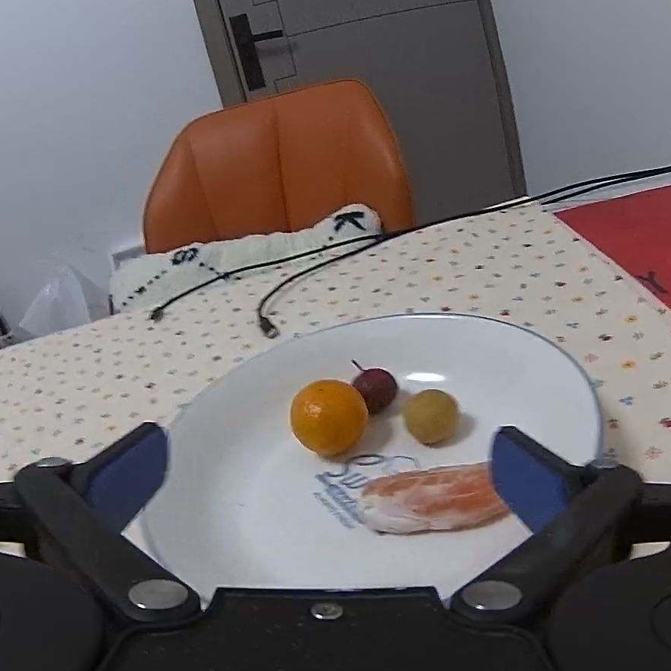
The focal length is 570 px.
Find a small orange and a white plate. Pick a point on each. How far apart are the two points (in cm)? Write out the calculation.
Small orange: pixel (329, 412), depth ≈ 26.2 cm
White plate: pixel (248, 509), depth ≈ 25.5 cm
Difference across the image ≈ 6.0 cm
Depth difference = 26.2 − 25.5 = 0.7 cm
Straight-line distance = √(difference across the image² + depth difference²) = √(6.0² + 0.7²) = 6.0 cm
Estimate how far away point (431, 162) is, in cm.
174.2
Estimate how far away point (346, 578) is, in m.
0.21
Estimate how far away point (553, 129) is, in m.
1.44
